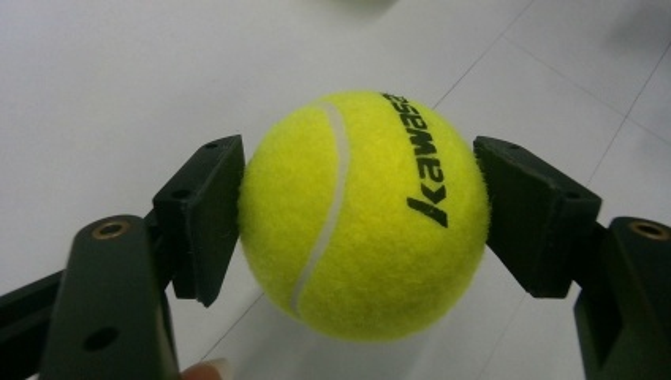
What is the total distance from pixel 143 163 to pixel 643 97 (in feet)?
0.990

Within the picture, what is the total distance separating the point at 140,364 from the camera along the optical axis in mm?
44

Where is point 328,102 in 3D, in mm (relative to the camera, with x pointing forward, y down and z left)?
(73, -19, 2)

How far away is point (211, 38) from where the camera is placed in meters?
0.200

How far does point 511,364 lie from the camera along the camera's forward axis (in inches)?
5.83

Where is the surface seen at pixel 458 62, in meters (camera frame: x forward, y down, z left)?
(0.215, -0.080, -0.077)

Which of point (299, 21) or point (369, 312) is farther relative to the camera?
point (299, 21)

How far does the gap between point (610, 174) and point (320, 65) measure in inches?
6.99

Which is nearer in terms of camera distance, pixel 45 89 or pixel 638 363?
pixel 638 363

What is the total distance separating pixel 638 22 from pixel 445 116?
7.32 inches

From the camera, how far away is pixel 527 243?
8.1 centimetres

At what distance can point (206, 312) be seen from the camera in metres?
0.142

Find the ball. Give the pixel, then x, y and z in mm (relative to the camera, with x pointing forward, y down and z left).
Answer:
[364,214], at (60, 4, -5)

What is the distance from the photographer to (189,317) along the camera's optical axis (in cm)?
14.0

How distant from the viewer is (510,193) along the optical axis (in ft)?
0.283

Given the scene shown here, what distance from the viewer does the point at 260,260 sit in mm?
73

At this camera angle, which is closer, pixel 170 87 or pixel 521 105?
pixel 170 87
